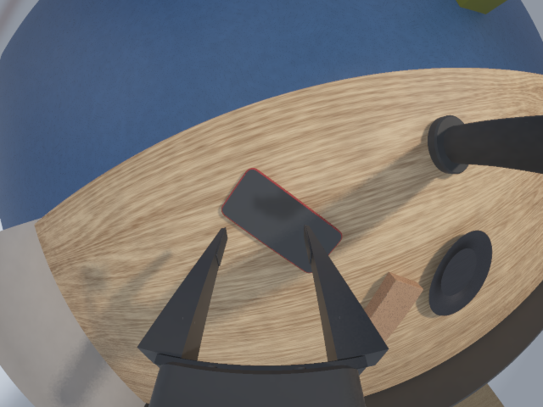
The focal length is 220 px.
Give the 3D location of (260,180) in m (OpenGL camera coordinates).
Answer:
(-0.013, 0.029, -0.270)

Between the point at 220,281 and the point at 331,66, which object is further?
the point at 331,66

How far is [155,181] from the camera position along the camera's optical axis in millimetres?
287

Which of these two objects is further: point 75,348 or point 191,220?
point 75,348

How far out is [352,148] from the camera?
0.868ft

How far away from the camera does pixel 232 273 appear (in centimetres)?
30.4

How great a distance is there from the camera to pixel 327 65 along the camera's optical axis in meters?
1.05

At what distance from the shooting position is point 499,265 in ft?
0.91

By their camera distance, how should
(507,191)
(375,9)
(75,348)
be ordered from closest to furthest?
(507,191) < (75,348) < (375,9)

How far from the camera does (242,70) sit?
108.8cm

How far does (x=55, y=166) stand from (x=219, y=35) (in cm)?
180.3

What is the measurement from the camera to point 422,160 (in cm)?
26.0

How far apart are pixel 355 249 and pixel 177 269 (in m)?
0.27

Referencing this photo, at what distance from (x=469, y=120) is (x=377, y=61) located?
3.664ft

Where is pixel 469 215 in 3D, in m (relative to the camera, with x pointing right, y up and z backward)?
(0.344, -0.021, -0.267)

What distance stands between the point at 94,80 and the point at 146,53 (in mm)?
540

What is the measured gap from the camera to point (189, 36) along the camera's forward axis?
3.454 feet
